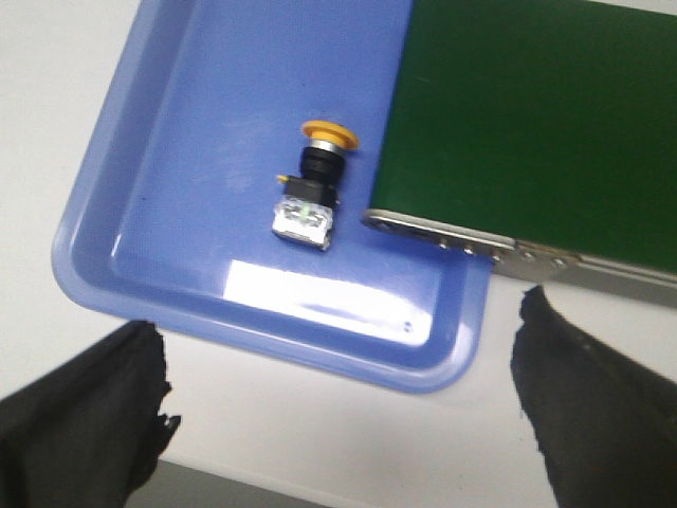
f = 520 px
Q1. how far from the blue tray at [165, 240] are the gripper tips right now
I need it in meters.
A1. 0.260

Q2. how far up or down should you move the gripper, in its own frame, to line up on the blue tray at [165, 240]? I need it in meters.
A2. down by 0.055

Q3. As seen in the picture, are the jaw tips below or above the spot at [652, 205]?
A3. below

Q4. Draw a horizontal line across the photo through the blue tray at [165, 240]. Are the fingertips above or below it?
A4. below

